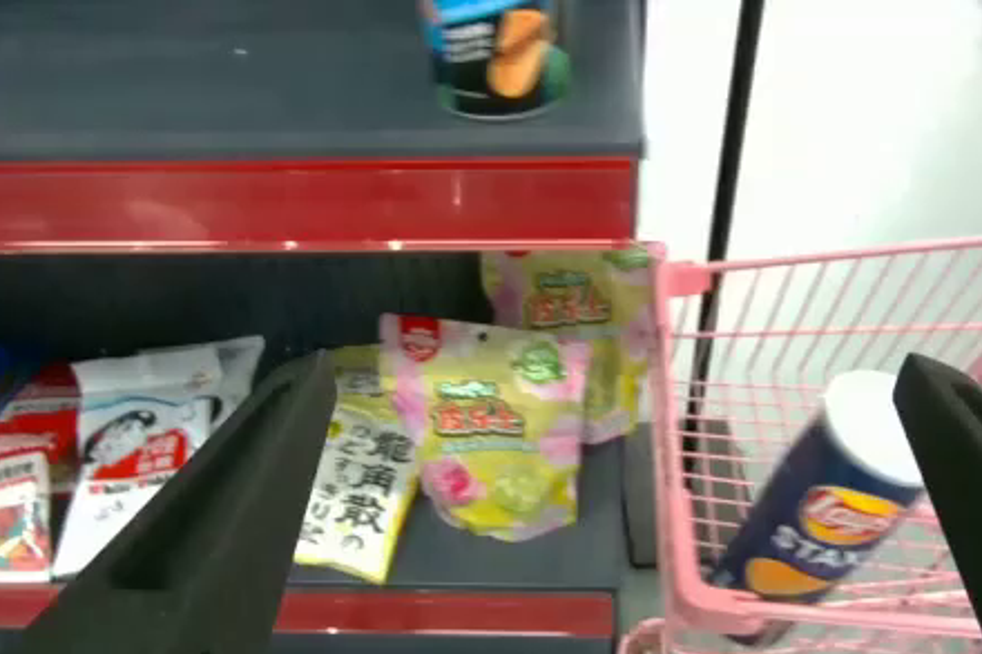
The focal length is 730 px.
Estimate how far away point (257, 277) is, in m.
0.760
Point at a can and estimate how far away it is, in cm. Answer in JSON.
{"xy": [842, 489], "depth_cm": 36.4}
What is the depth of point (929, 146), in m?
2.190
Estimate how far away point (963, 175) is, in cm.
209.8
